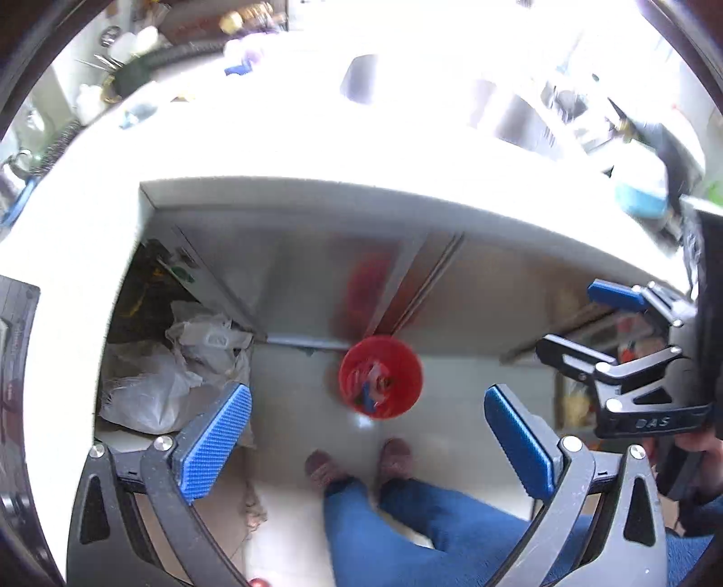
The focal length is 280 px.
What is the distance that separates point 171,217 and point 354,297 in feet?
1.12

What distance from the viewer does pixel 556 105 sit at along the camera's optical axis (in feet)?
1.23

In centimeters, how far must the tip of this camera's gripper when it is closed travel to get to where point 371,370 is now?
74.8

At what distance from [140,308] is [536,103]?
3.209ft

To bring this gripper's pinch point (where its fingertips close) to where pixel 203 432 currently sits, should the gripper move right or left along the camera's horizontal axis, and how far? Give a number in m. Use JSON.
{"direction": "left", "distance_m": 0.053}

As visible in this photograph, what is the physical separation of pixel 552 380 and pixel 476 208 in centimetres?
109.3

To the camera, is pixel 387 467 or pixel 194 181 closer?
pixel 194 181

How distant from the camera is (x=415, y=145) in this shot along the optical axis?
0.759ft

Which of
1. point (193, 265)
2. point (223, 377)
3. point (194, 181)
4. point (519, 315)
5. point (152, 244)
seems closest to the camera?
point (194, 181)

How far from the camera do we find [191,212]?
0.866 feet

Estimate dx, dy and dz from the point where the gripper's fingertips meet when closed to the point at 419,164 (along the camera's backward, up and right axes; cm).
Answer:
(-9.0, 15.8, 4.7)

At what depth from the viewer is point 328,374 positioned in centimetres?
87.6

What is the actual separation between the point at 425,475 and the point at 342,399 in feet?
1.29

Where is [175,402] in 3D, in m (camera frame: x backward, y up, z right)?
(-0.434, -0.202, -0.387)

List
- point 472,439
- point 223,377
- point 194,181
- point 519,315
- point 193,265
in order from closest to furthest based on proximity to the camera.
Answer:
point 194,181, point 193,265, point 519,315, point 223,377, point 472,439

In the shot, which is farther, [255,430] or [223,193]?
[255,430]

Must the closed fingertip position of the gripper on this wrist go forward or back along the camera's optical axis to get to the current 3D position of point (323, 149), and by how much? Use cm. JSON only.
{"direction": "forward", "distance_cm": 8.4}

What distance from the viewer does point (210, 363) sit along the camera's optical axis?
0.64 metres

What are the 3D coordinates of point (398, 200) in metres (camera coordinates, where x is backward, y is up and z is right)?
(-0.240, 0.095, 0.030)

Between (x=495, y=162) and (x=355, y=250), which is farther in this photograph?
(x=355, y=250)

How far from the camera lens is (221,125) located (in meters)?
0.22

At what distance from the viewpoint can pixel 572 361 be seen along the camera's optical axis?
11.6 centimetres

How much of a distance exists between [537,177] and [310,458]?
35.38 inches

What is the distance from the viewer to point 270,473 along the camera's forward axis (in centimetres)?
72.9

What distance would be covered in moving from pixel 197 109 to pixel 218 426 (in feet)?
1.20

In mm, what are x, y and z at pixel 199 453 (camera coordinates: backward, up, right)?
(-64, -46, -51)

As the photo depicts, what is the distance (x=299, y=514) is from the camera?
0.69m
